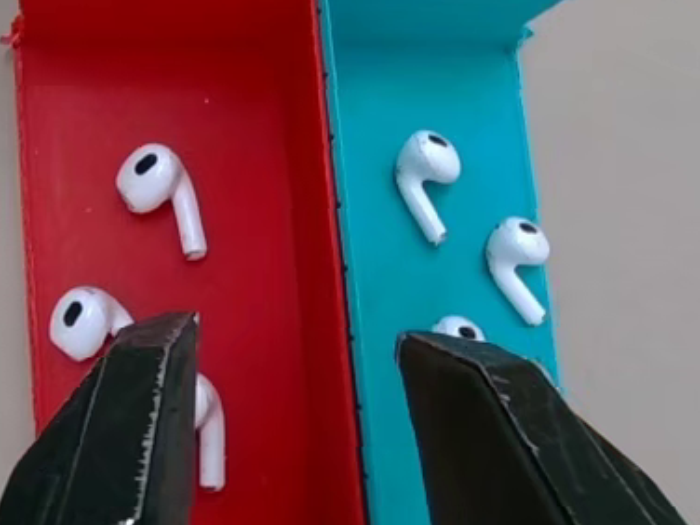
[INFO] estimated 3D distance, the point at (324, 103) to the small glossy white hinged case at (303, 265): Not in this picture.
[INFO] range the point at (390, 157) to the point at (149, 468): 178 mm.
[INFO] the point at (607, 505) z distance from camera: 66 mm.
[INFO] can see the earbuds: 1.
